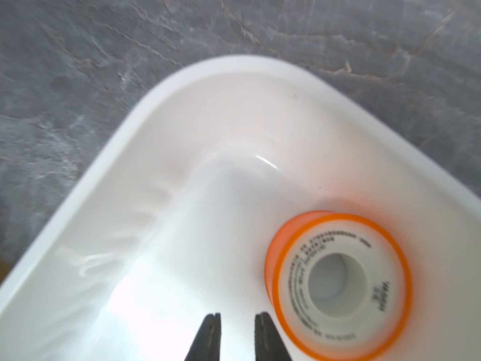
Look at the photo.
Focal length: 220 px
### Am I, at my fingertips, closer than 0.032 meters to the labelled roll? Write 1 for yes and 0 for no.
0

